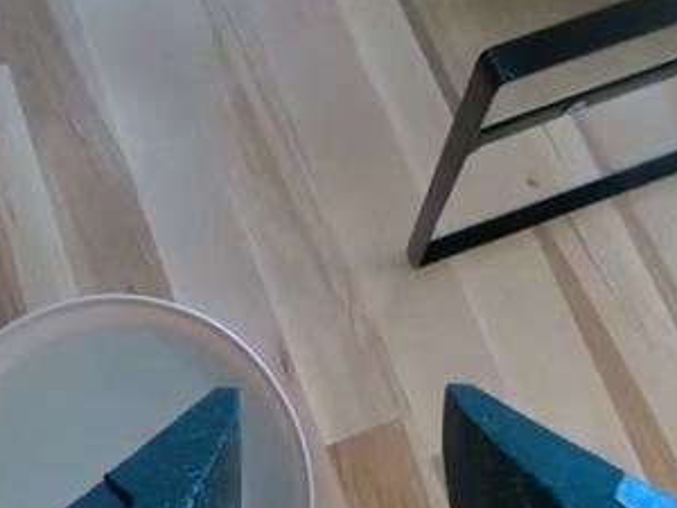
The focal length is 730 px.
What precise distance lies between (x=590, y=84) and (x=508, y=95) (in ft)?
0.108

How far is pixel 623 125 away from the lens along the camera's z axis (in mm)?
393

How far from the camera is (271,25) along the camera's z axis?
40.1 centimetres

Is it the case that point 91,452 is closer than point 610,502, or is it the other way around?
point 610,502

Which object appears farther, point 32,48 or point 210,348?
point 32,48

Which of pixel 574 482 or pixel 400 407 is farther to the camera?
pixel 400 407

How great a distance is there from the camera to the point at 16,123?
0.378 m

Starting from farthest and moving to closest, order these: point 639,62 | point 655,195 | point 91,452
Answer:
1. point 655,195
2. point 91,452
3. point 639,62

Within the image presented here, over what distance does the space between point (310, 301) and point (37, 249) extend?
141 millimetres

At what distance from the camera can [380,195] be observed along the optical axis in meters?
0.377

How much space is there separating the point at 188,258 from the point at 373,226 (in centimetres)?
9.4

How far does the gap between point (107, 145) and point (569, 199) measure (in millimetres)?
238

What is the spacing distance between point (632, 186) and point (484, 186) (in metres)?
0.075

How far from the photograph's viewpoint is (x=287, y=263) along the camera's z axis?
14.36 inches

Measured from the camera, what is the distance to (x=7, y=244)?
36.0cm

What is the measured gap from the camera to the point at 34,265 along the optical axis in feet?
1.174

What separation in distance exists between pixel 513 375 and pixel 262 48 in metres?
0.213

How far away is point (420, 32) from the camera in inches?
9.44

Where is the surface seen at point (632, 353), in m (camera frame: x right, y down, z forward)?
(0.140, 0.048, 0.360)

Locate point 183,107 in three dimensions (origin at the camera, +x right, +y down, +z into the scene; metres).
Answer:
(-0.082, -0.077, 0.385)

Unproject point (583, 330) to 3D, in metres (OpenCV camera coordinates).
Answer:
(0.117, 0.037, 0.362)

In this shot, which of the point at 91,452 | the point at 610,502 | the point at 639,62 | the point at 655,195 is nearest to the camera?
the point at 610,502

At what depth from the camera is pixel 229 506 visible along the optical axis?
0.289ft
